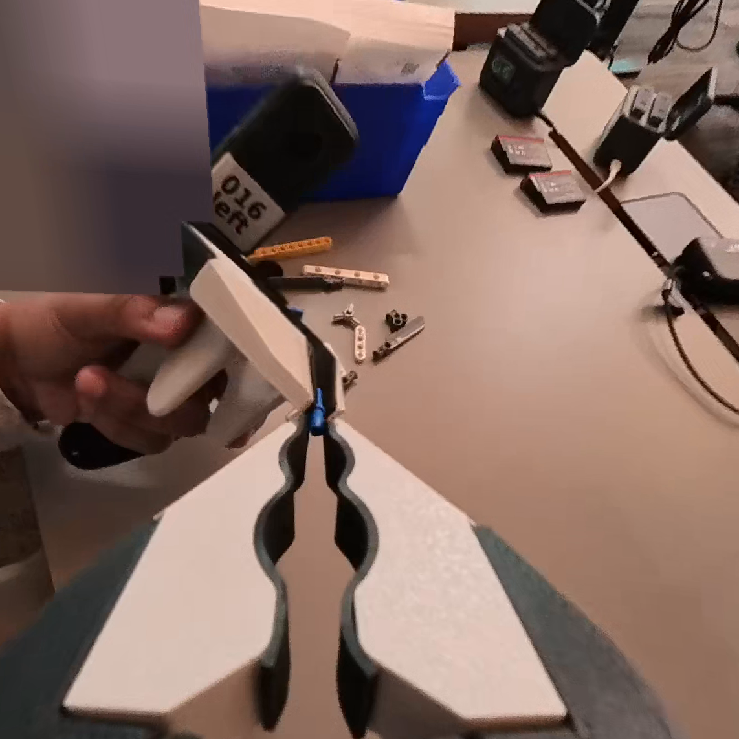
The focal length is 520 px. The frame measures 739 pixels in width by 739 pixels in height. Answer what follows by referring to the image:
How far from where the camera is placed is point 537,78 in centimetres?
63.3

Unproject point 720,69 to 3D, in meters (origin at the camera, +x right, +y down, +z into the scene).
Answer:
(1.572, -1.306, 2.887)

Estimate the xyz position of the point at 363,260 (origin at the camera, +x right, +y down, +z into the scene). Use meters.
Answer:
(-0.009, -0.085, 0.468)

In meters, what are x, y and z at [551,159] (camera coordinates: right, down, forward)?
(0.188, -0.212, 0.636)

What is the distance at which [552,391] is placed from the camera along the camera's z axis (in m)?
0.436

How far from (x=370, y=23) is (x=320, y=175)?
0.180m

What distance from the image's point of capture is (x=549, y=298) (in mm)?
501

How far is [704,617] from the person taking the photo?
349 millimetres

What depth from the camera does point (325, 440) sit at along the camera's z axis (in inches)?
5.00

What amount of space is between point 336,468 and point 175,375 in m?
0.088

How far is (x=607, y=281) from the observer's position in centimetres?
53.8

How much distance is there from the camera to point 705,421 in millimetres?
461

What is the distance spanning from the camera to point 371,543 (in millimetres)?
88

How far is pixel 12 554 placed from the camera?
86.5cm
